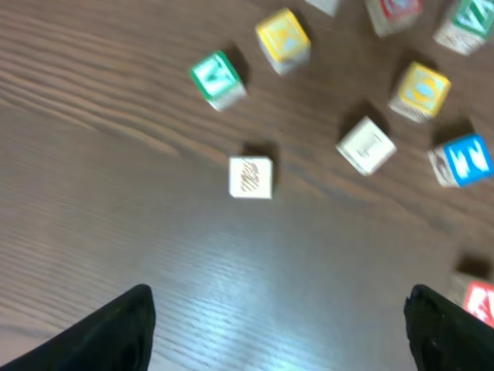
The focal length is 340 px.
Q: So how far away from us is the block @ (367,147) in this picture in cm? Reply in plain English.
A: Roughly 25.2 cm.
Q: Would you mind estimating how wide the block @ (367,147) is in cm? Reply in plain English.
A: About 3.2 cm across.
